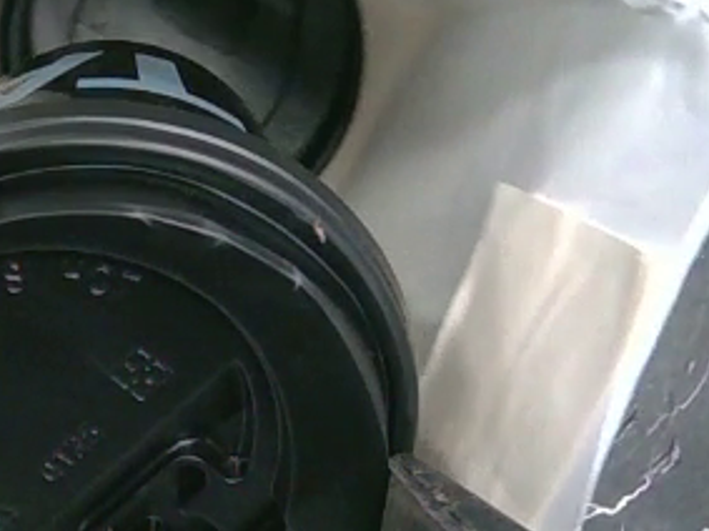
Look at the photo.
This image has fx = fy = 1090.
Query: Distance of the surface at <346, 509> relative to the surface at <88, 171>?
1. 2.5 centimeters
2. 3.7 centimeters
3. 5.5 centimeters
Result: 3.
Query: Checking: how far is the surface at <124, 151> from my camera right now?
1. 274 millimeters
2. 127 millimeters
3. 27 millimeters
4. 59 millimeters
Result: 2.
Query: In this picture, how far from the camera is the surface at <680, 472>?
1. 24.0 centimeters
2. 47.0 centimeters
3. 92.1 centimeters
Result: 2.
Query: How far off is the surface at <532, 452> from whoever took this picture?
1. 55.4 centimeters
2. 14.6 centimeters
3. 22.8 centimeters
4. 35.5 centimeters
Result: 2.
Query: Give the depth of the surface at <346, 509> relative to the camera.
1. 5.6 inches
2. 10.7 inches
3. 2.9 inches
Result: 1.
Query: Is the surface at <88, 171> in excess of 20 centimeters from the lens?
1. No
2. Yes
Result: 1.
